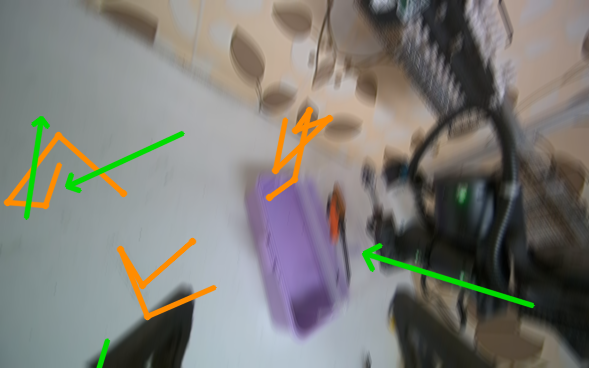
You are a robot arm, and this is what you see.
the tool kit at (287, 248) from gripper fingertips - 363 millimeters
